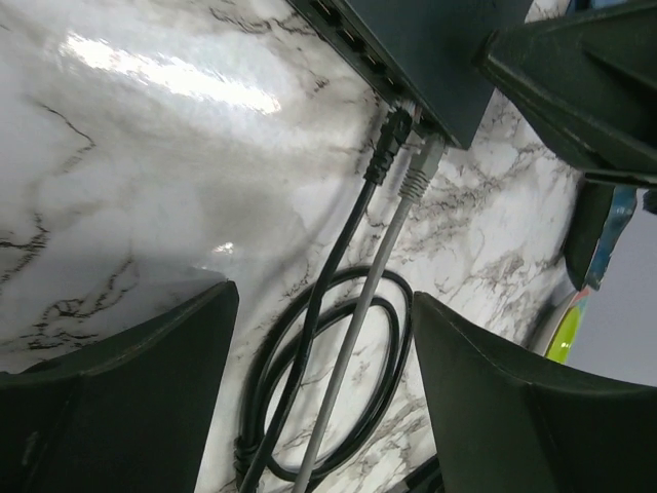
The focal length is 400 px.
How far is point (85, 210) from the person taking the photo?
0.109 metres

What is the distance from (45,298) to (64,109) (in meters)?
0.051

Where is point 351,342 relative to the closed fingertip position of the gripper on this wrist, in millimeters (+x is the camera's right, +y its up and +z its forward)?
(17, -26, 51)

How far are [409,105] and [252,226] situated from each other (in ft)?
0.270

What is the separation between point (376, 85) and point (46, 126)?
11.8cm

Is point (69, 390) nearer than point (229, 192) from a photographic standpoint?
Yes

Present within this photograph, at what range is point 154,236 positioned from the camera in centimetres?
12.5

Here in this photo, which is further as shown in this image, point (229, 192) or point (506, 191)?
point (506, 191)

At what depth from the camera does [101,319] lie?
12.2cm

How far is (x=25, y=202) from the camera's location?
0.323ft

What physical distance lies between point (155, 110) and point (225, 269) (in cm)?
6.0

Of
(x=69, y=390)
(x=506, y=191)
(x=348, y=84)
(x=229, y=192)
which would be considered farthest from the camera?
(x=506, y=191)

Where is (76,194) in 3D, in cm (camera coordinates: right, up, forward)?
(-6.8, 1.5, 10.6)

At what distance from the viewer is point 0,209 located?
0.314 feet

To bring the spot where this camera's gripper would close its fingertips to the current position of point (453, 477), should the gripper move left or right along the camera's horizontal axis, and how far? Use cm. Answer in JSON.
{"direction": "right", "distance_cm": 3.7}

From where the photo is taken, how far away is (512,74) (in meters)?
0.143

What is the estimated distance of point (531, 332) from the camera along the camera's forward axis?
20.96 inches

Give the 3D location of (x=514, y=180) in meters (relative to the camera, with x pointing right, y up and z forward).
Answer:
(0.147, 0.057, 0.320)

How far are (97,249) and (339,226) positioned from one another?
101mm

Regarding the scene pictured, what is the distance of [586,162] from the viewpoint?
0.178m

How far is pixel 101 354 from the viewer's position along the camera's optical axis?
0.289 ft

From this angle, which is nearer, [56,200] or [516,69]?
[56,200]

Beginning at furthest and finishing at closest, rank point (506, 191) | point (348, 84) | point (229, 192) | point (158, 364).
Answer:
point (506, 191)
point (348, 84)
point (229, 192)
point (158, 364)

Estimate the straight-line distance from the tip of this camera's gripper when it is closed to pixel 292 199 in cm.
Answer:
4.2

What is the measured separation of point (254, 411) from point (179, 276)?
0.078 m

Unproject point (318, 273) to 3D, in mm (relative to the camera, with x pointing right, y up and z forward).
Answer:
(-6, -10, 187)

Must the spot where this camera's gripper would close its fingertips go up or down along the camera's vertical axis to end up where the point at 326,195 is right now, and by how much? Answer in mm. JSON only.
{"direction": "up", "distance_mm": 43}
